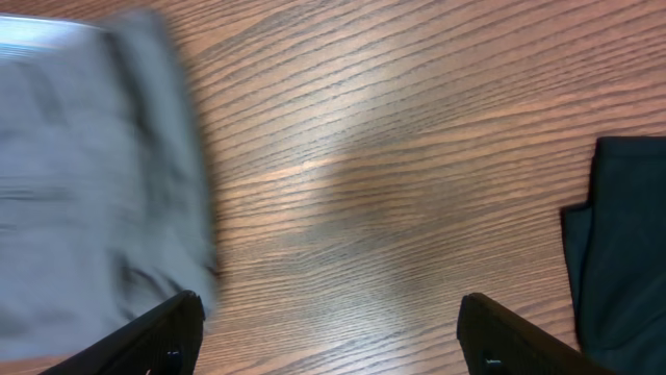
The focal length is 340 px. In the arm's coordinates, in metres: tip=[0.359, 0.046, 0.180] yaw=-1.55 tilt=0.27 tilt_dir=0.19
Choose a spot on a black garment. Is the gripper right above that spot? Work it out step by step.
Black garment: pixel (614, 228)
Where the gripper would land: (341, 192)
Error right in the image ≈ 0.213 m
Error up in the image ≈ -0.023 m
Image right, in the arm's axes = (cos(yaw), sin(yaw)) = (cos(-1.55), sin(-1.55)) = (0.021, -1.000)
Image up, in the arm's axes = (-sin(yaw), cos(yaw)) = (1.000, 0.021)
Move = error right × image right + error up × image up = 0.213 × (0.021, -1.000) + (-0.023) × (1.000, 0.021) = (-0.019, -0.213) m
Target = tip + move = (0.359, 0.046) + (-0.019, -0.213) = (0.340, -0.167) m
Length of the move = √((-0.019)² + (-0.213)²) = 0.214 m
Lined up (within 0.02 m)? 0.214 ≥ 0.02, so no
